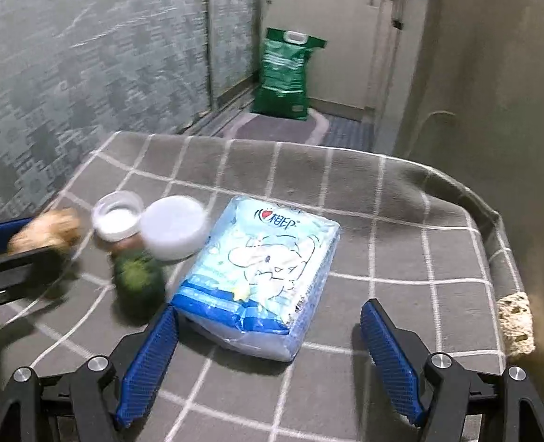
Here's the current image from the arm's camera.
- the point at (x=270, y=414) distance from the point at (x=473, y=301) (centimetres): 10.8
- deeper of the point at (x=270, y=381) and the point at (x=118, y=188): point at (x=118, y=188)
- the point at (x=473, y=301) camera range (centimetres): 11.4
